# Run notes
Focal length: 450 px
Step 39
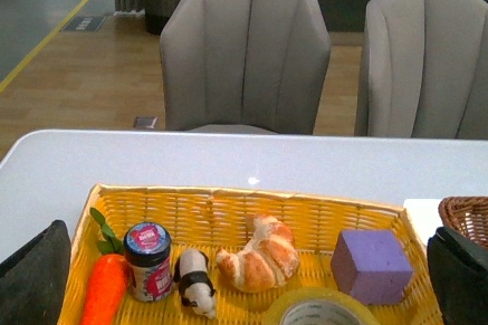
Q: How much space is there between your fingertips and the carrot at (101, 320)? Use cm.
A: ~37.3 cm
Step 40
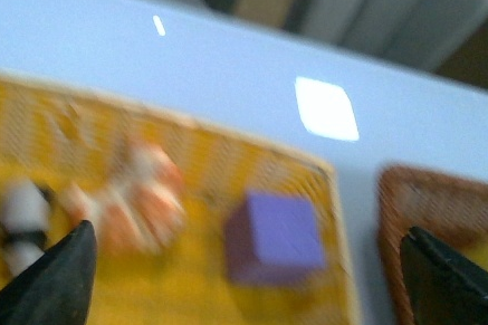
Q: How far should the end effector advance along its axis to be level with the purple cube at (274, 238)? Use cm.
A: ~17.9 cm
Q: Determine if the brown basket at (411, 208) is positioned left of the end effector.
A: nope
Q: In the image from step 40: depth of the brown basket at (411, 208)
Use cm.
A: ~45.8 cm
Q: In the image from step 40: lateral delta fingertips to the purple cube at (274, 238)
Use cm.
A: right 4.5 cm
